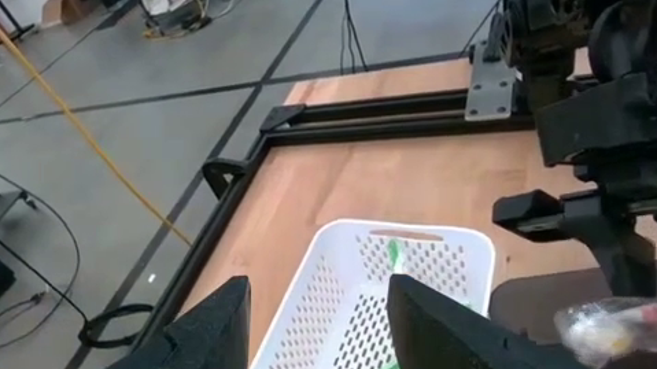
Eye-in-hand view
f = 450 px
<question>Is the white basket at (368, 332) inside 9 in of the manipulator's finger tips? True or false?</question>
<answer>False</answer>
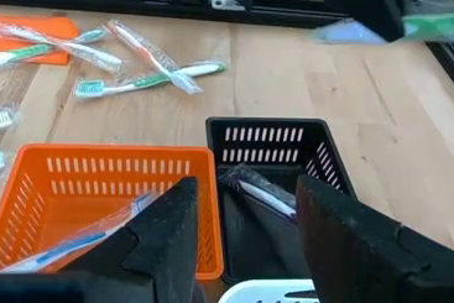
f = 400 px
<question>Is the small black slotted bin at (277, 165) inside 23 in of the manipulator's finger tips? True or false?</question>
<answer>True</answer>
